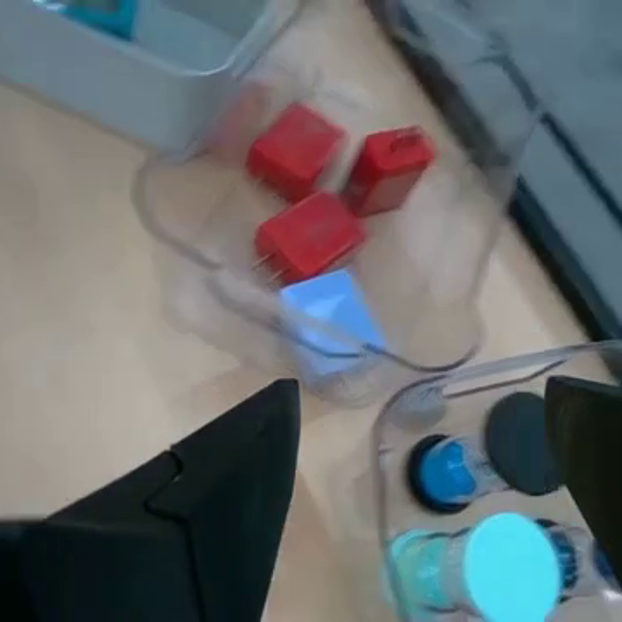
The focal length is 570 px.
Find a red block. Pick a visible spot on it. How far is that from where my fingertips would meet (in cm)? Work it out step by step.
Where the fingertips would meet: pixel (430, 405), depth ≈ 10.9 cm
Red block: pixel (311, 235), depth ≈ 34.4 cm
Ahead = object depth - fingertip depth = 34.4 - 10.9 = 23.5 cm
Right of the fingertips ≈ -4.9 cm
Down from the fingertips ≈ -6.4 cm
Distance = sqrt(ahead^2 + right^2 + down^2) = sqrt(23.5^2 + (-4.9)^2 + (-6.4)^2) = 24.8 cm
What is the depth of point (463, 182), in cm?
44.9
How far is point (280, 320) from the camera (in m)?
0.337
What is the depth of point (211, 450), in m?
0.074
